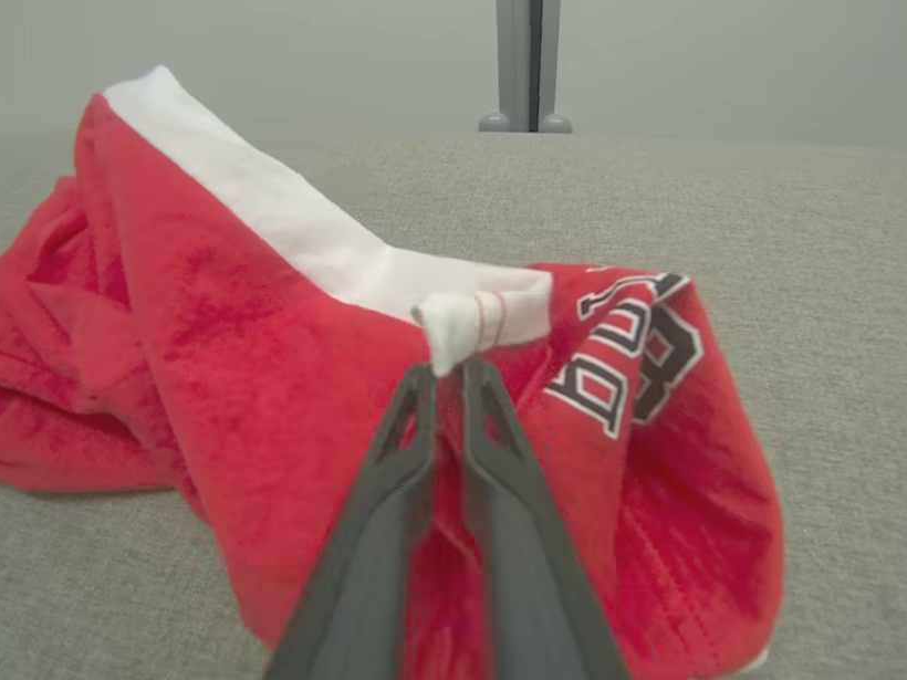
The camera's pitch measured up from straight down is 45°.
